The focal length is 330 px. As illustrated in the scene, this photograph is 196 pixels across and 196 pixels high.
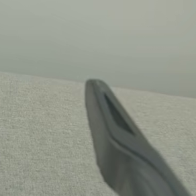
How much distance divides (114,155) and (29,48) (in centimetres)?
52.1

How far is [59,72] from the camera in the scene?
0.630 meters

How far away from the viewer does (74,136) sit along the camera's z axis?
1.153 ft

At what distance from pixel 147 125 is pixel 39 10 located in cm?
27.2

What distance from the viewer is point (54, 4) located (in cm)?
55.2

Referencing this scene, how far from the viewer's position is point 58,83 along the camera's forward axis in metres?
0.443

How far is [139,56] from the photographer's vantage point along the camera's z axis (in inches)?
25.76

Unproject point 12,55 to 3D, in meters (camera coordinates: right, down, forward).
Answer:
(-0.153, -0.078, 0.583)

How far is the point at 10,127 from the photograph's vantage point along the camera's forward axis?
1.081 ft

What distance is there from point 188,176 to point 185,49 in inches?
14.27

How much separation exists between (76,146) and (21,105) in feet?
0.261

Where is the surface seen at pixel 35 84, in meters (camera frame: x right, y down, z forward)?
(-0.079, -0.017, 0.421)

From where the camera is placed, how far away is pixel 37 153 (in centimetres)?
31.1

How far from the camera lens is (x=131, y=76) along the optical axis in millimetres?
676

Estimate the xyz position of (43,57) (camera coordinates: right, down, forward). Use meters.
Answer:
(-0.099, -0.075, 0.603)

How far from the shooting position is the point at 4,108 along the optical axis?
35.2 cm
